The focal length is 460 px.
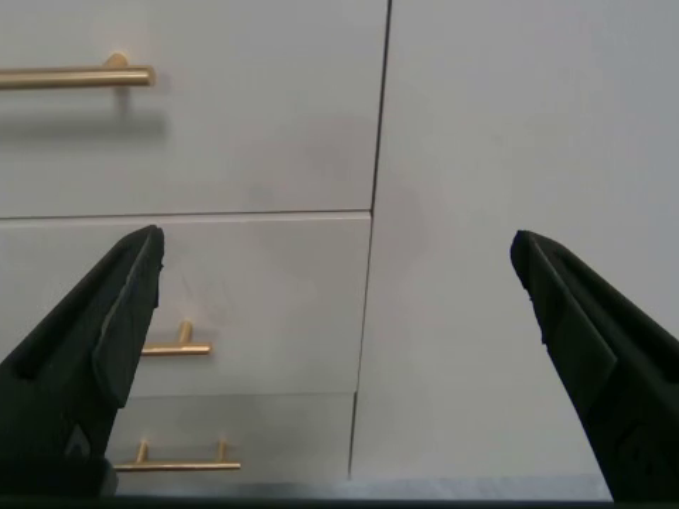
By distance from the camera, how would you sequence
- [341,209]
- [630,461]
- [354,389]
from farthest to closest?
[354,389], [341,209], [630,461]

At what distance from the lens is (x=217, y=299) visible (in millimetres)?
384

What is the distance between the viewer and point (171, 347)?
0.398 metres

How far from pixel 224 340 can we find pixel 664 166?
1.227 ft

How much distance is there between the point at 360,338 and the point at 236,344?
11.6 centimetres

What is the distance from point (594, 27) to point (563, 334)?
239 millimetres

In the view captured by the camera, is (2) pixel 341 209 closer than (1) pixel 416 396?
Yes

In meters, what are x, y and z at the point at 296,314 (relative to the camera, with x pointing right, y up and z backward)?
(-0.039, -0.053, -0.407)

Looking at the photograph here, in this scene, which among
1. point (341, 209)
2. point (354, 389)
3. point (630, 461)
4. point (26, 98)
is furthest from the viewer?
point (354, 389)

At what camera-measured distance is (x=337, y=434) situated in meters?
0.570

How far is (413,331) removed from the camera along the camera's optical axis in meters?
0.439

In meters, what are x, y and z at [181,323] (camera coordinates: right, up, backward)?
(-0.140, -0.061, -0.400)

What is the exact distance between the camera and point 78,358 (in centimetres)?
7.9

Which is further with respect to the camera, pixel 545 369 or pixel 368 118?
pixel 545 369

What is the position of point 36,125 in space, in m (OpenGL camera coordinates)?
(-0.187, 0.080, -0.269)

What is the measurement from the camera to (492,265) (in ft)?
1.282

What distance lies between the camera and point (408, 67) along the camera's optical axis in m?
0.275

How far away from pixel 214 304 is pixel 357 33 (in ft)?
0.795

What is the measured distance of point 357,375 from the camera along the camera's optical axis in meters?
0.479

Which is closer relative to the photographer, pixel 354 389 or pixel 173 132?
pixel 173 132

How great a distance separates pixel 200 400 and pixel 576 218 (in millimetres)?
402

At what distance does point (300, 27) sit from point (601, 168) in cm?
23.3

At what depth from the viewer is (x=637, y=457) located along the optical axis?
8.4 cm
